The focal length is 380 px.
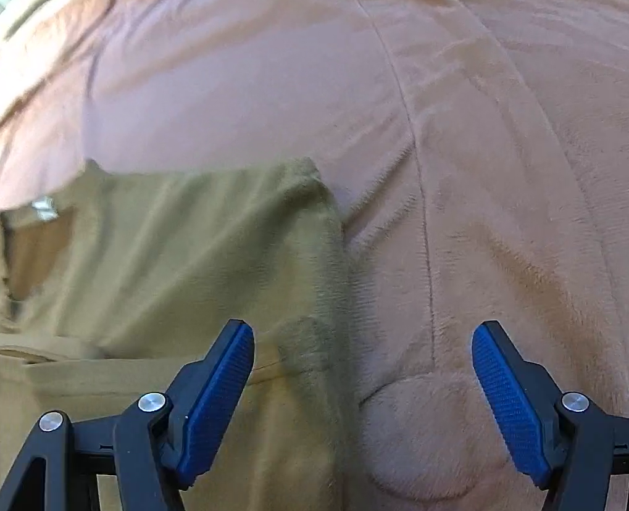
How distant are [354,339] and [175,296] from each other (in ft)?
0.272

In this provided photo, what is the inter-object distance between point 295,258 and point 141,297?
3.19 inches

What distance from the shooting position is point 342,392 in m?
0.148

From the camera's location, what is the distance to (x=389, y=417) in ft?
0.478

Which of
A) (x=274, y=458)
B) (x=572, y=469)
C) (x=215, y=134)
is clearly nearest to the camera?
(x=572, y=469)

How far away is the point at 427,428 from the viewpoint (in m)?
0.139

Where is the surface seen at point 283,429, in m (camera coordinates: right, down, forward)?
(-0.014, 0.068, 0.144)

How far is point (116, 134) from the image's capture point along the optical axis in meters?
0.283

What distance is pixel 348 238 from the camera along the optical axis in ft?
0.595

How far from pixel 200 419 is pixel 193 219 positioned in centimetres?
13.7

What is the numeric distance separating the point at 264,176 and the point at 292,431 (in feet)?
0.396

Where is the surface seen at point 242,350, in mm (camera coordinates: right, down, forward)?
(-20, 26, 107)

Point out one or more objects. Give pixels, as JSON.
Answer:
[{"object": "tag", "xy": [42, 206]}]

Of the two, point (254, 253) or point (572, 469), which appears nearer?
point (572, 469)

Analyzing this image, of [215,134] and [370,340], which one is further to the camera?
[215,134]

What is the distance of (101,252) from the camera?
206 millimetres

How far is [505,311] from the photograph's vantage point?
148mm

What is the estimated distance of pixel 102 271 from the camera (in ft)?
0.653
